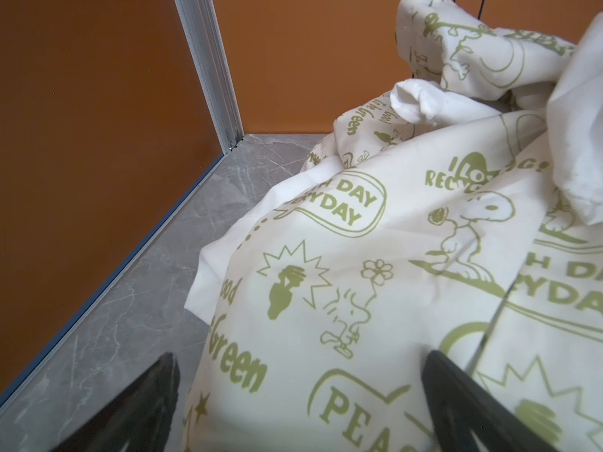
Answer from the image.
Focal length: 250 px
which is nearer, the point at (213,301) or the point at (465,337)
The point at (465,337) is the nearer one.
Which has the larger depth value, the point at (136,336) or the point at (110,256)?
The farther one is the point at (110,256).
Give me the range from the camera to the point at (451,136).
Roughly 144 mm from the viewpoint.
If I drew a straight line from the point at (451,136) to the point at (136,336), how long would it be?
Looks like 266 mm.
dist the point at (264,175) to the point at (465,337)?
About 319 mm.
